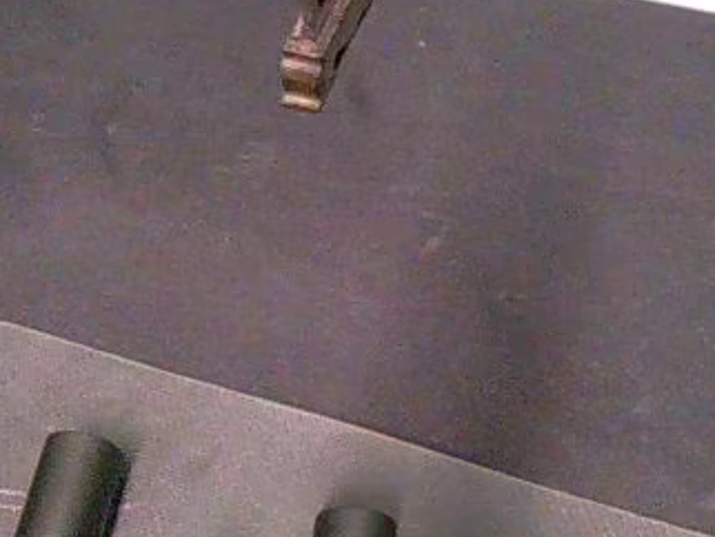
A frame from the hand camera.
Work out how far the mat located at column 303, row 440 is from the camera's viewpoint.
224 mm
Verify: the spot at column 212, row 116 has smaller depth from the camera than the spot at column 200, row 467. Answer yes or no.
no
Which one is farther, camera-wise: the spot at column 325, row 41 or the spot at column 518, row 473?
the spot at column 325, row 41
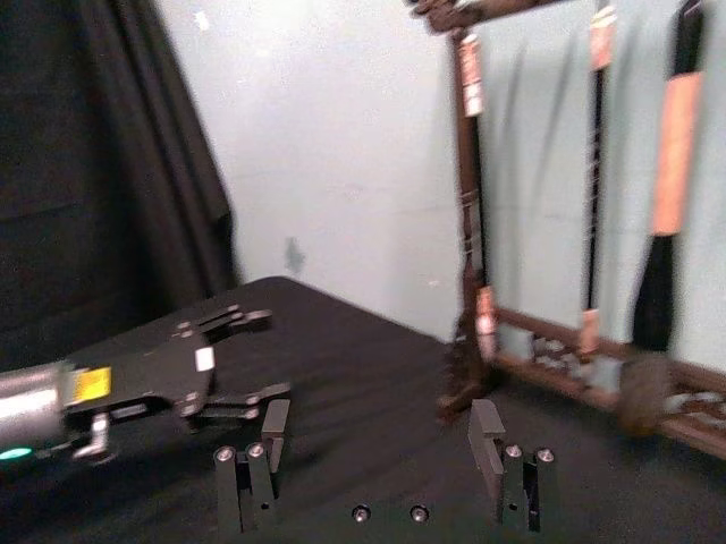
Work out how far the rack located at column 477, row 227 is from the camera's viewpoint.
352 mm
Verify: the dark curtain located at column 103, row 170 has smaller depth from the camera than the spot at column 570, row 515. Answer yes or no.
no
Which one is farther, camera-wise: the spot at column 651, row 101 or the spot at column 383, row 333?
the spot at column 383, row 333
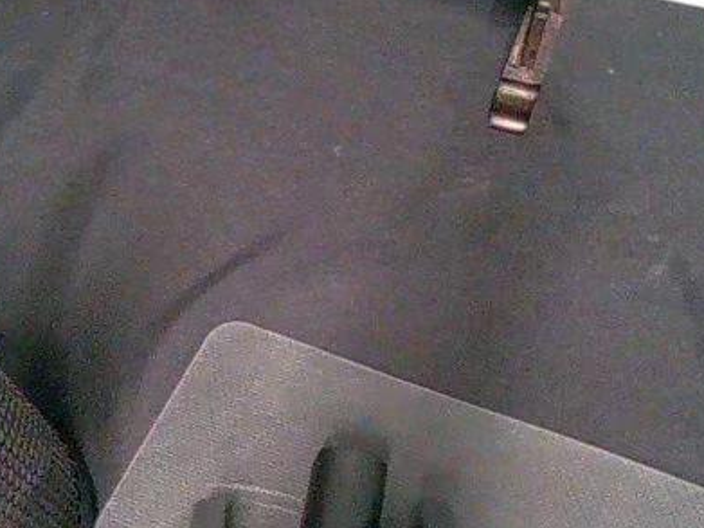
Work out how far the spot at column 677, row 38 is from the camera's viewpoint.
300 mm
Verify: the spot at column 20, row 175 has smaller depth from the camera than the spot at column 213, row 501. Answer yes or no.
no
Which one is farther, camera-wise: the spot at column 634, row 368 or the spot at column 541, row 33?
the spot at column 541, row 33
